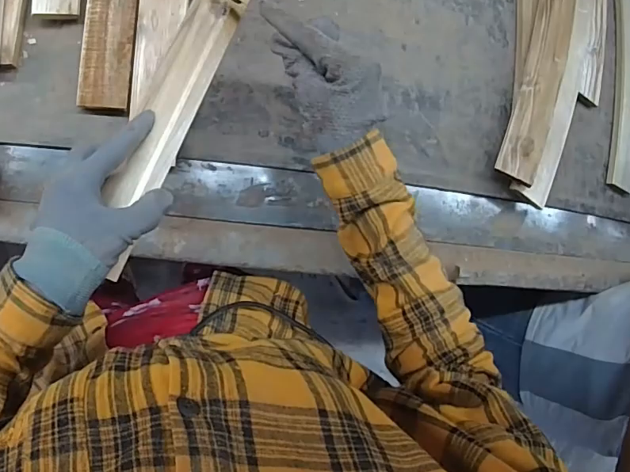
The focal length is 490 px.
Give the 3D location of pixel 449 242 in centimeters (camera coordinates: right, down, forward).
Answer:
(15.7, 0.8, 54.8)

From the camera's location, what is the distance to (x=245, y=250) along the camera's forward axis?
19.37 inches

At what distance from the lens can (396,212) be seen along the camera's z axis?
382mm

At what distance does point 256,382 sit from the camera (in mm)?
236

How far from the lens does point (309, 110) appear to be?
36.4 centimetres

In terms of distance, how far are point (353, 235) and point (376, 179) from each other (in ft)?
0.192

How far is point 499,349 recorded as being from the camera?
2.479 ft

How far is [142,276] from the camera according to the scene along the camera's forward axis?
4.080ft

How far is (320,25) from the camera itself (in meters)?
0.358

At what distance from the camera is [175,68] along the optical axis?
0.352 m

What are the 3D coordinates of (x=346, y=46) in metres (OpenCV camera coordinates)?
(0.031, -0.140, 0.349)

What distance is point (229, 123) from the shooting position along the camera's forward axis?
0.475 m

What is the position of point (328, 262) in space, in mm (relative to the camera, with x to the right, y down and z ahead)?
(14, 28, 519)

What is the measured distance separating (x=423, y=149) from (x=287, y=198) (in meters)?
0.166
